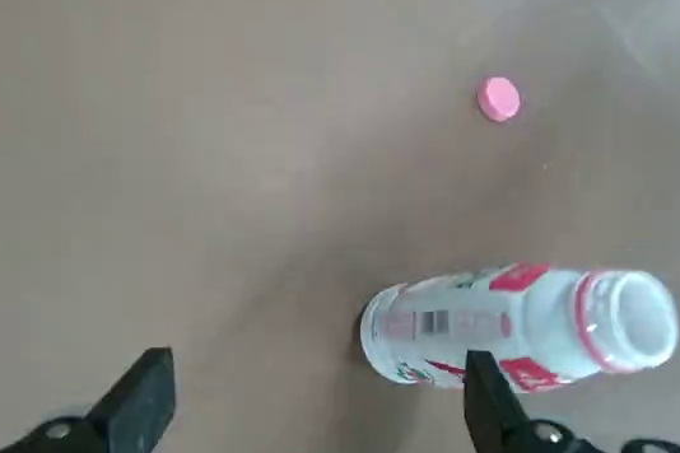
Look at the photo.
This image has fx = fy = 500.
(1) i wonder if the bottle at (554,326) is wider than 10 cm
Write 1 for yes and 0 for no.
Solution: 0
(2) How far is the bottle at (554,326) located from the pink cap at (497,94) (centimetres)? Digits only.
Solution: 29.0
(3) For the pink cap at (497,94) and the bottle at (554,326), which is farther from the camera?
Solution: pink cap
